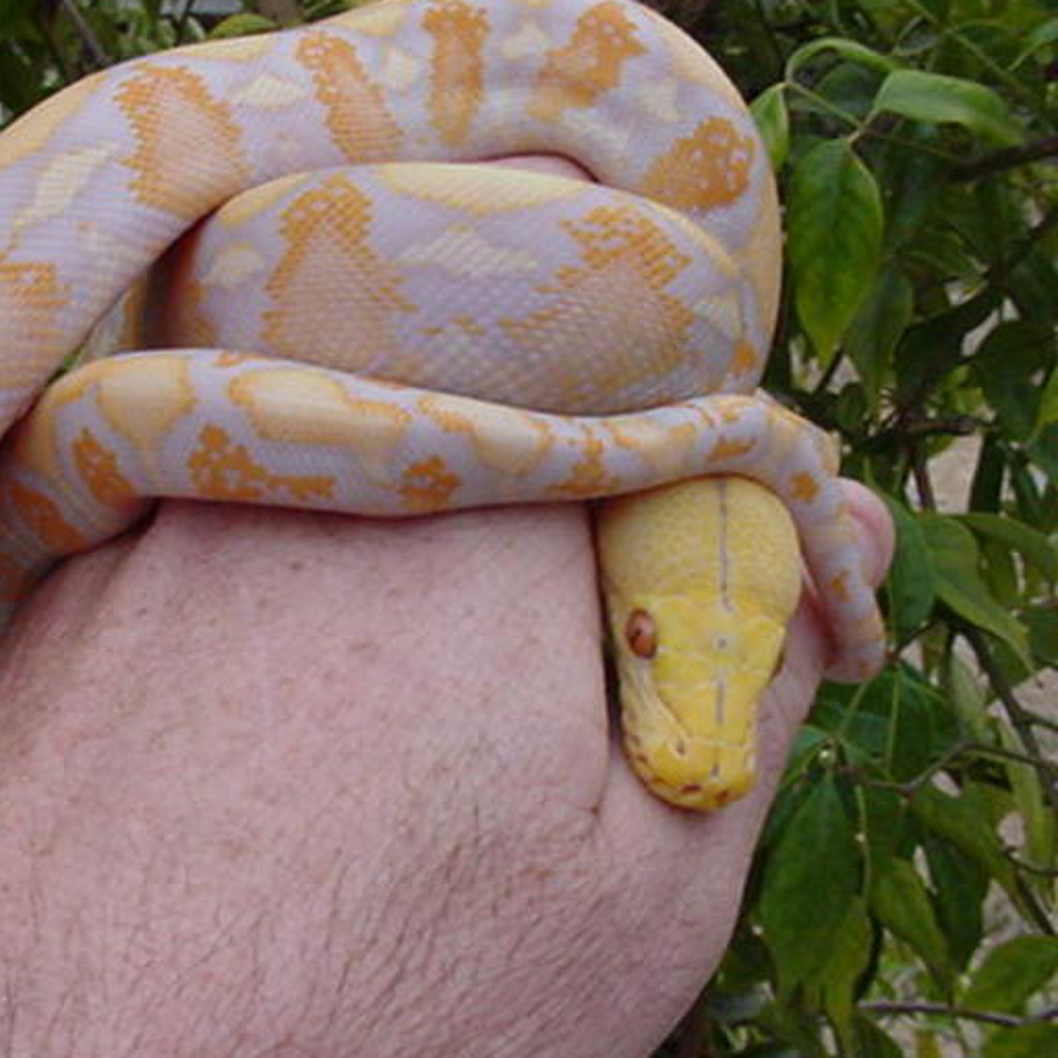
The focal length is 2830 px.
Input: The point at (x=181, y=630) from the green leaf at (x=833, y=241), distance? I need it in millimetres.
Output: 196
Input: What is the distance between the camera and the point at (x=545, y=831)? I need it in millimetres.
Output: 629
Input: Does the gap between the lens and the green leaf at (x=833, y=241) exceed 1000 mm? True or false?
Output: False.
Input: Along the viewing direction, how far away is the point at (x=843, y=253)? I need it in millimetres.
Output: 712
